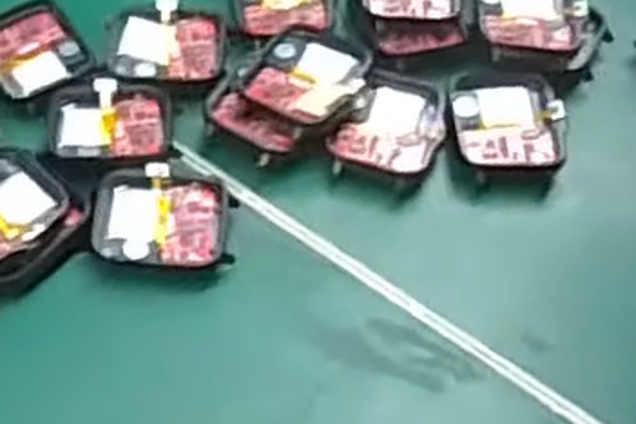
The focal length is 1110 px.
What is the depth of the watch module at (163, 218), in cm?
36.3
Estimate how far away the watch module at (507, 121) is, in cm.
38.4
